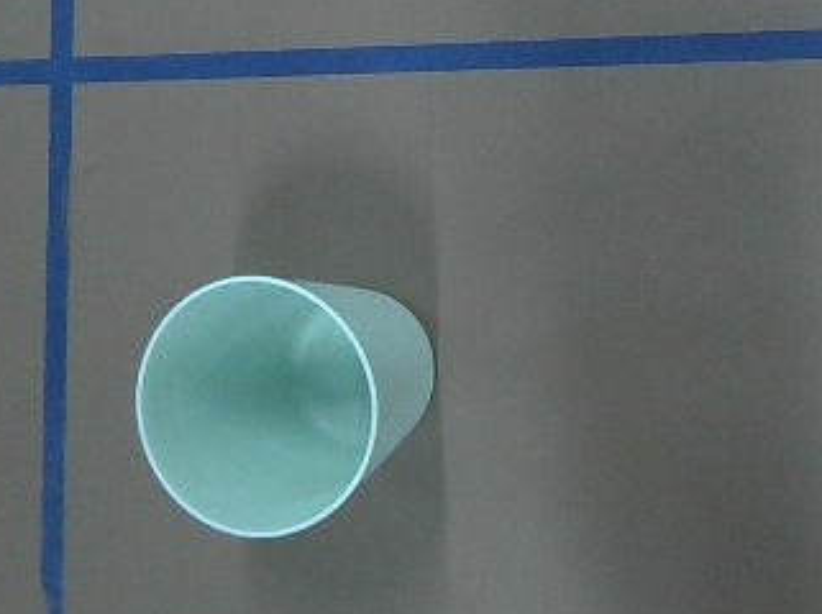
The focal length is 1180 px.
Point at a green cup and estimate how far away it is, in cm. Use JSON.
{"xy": [280, 385], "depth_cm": 43.0}
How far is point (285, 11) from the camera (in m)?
0.445
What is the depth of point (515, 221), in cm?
42.3
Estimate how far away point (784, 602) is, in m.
0.398
